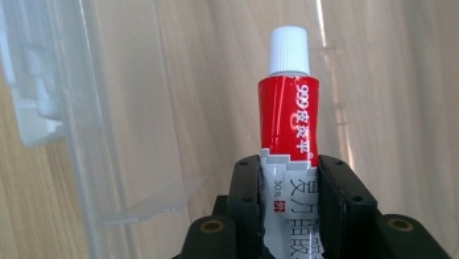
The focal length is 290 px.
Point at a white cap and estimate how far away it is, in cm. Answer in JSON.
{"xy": [289, 61], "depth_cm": 9.5}
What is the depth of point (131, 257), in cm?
17.2
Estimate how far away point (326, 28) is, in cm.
17.3
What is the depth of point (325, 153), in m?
0.179
